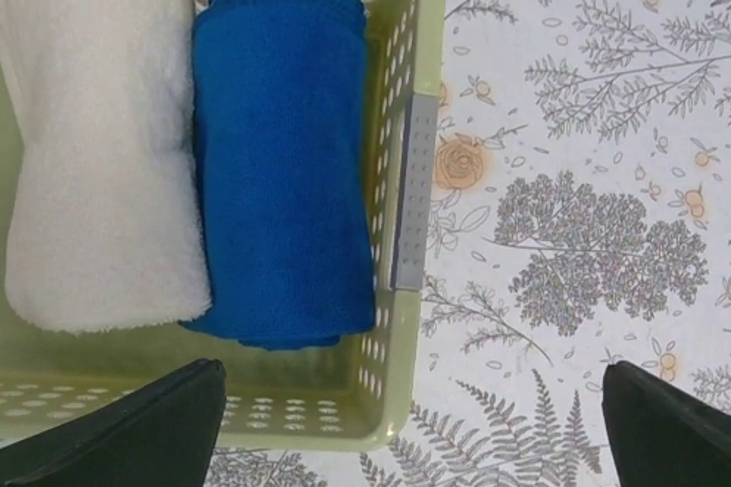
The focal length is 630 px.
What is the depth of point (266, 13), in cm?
25.6
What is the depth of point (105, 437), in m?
0.096
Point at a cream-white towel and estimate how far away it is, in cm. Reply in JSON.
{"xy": [99, 139], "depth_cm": 24.7}
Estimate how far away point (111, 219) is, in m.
0.248
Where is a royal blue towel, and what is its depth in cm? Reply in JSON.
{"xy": [283, 153], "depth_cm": 26.0}
